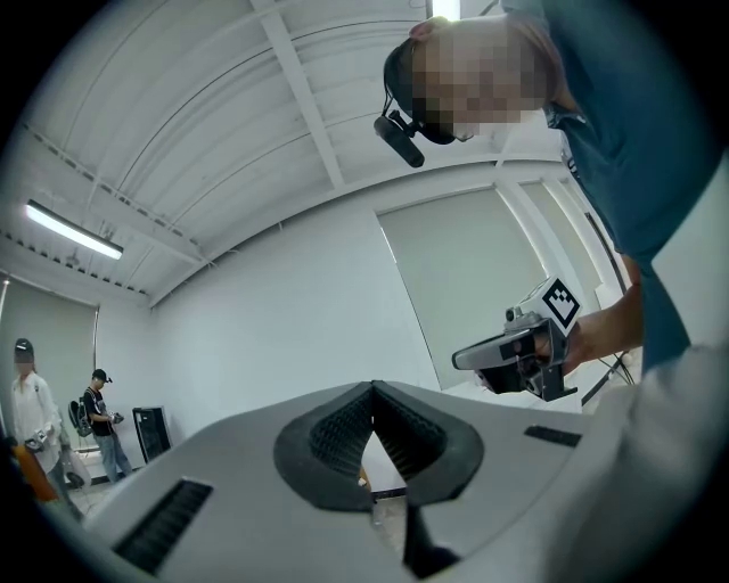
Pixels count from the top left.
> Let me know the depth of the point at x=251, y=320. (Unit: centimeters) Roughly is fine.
Approx. 142 cm
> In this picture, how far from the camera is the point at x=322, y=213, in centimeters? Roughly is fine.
Approx. 159 cm
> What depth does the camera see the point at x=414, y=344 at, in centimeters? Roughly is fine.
Approx. 117 cm
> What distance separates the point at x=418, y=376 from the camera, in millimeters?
Approx. 1103 mm
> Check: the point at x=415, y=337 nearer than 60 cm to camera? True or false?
False
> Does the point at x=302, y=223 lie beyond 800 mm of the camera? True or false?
True
